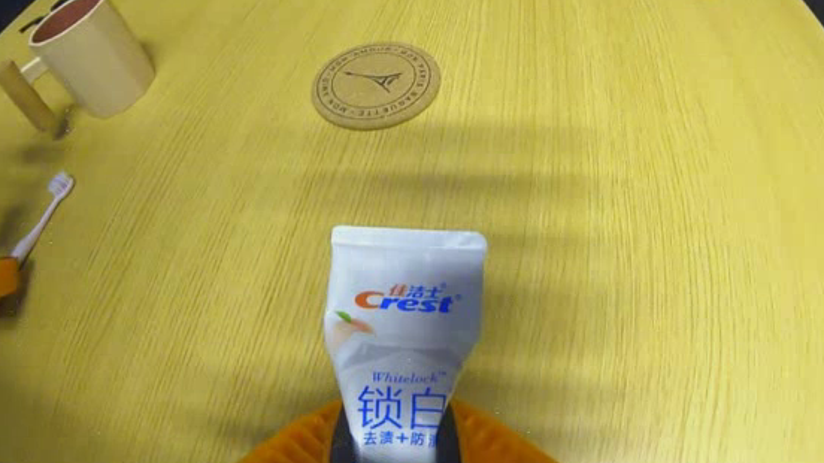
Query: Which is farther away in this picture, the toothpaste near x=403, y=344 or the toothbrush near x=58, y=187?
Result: The toothbrush
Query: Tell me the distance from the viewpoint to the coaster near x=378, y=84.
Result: 0.340 metres
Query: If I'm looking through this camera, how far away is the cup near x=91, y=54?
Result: 0.329 metres
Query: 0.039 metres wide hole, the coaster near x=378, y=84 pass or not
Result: No
